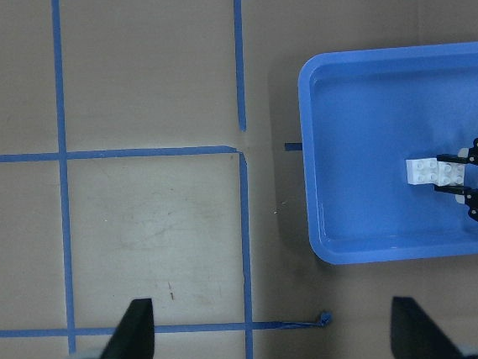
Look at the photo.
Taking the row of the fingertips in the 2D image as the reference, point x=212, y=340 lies below it.
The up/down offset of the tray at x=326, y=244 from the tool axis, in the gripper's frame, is 86 millimetres down.
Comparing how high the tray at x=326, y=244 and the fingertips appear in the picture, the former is higher.
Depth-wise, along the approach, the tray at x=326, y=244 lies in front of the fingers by 333 millimetres.
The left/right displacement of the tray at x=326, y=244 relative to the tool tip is 90 millimetres to the right.
